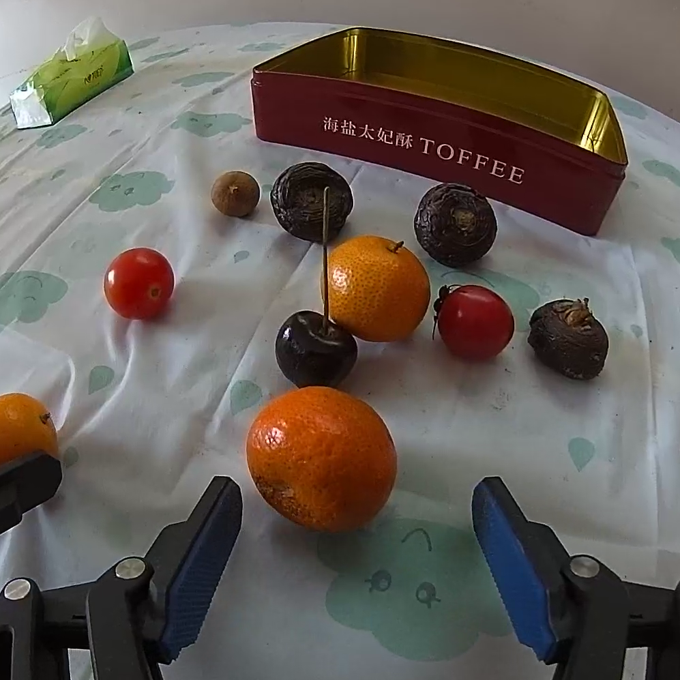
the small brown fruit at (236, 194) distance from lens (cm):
18.5
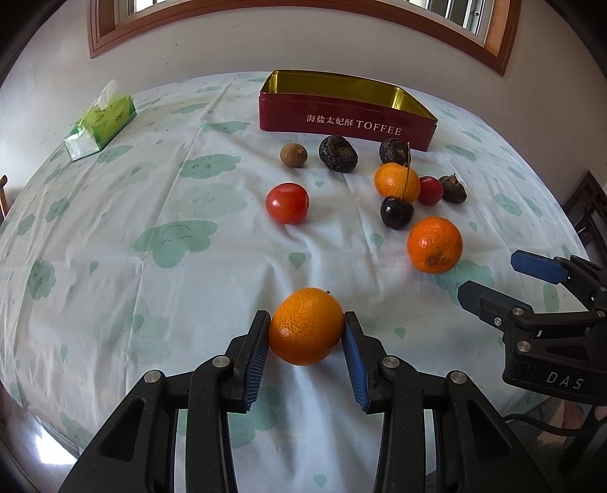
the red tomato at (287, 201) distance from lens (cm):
15.6
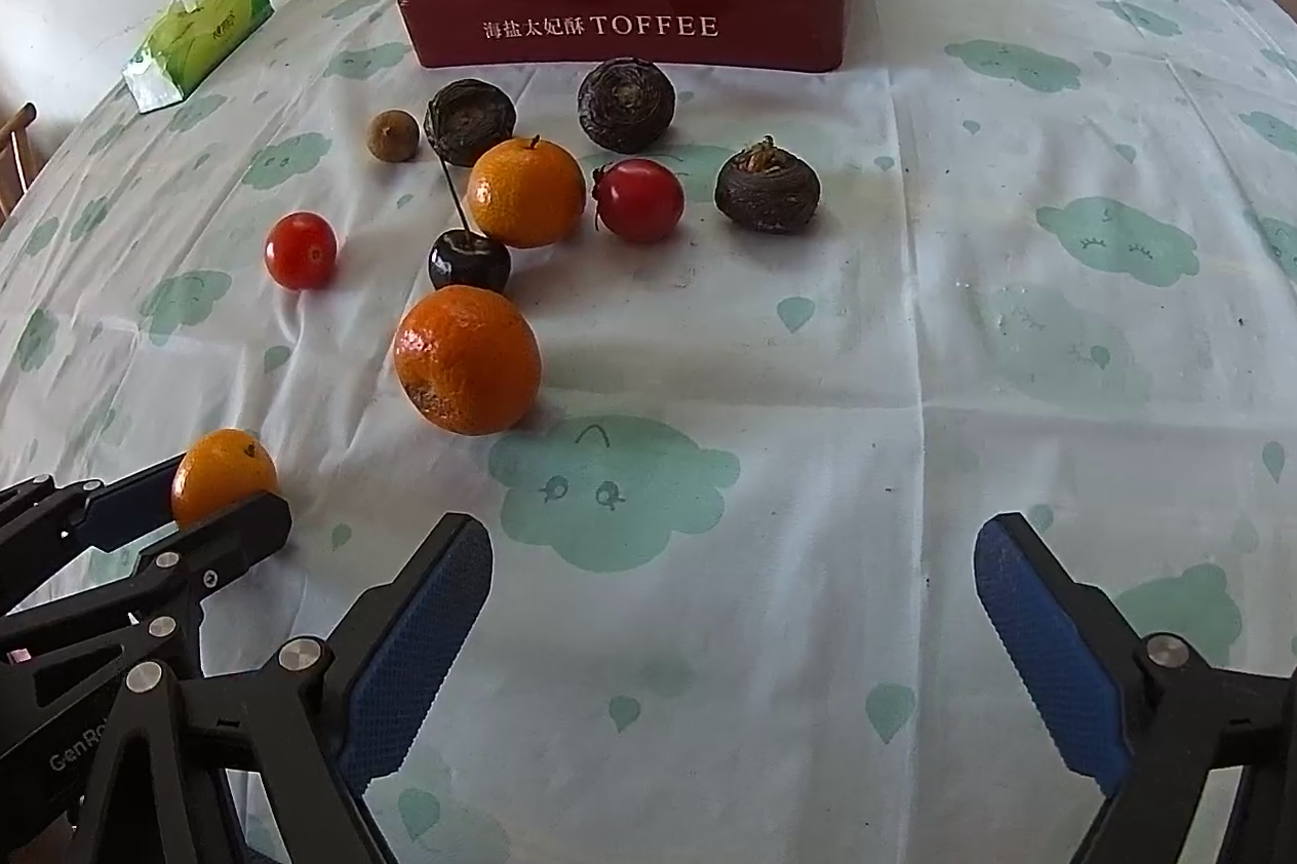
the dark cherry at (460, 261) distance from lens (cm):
18.2
